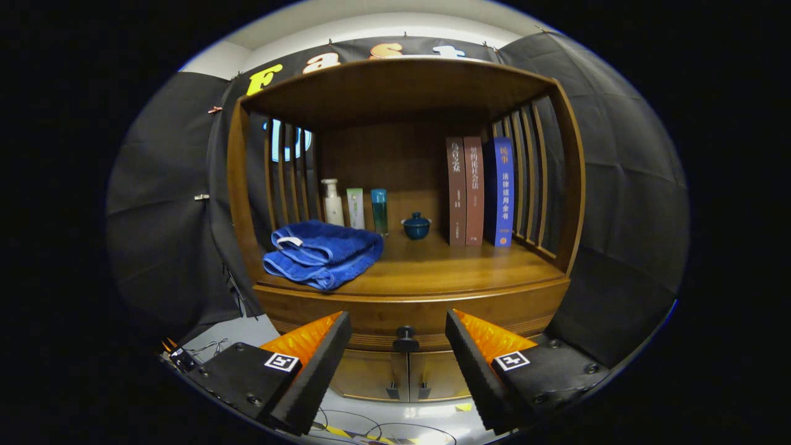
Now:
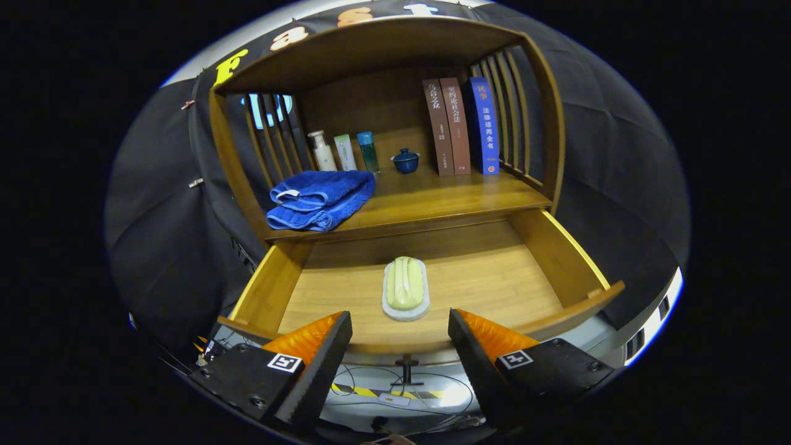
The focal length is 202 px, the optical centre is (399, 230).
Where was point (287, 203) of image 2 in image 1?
[288, 251]
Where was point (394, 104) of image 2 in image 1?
[413, 163]
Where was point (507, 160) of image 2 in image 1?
[520, 231]
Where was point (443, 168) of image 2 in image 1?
[454, 238]
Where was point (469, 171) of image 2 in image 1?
[481, 242]
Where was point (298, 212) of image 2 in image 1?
[298, 263]
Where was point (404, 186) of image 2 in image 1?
[412, 252]
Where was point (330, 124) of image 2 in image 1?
[345, 173]
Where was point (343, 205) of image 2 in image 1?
[347, 266]
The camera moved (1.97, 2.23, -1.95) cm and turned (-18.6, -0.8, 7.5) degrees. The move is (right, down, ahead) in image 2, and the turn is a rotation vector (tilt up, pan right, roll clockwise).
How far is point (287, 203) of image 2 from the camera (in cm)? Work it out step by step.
Same point in image 1: (288, 251)
Lens distortion: too large to triangulate
Depth by eye ≈ 33.5 cm
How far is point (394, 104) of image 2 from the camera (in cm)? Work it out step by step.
Same point in image 1: (413, 163)
Lens distortion: too large to triangulate
Depth by eye ≈ 46.8 cm
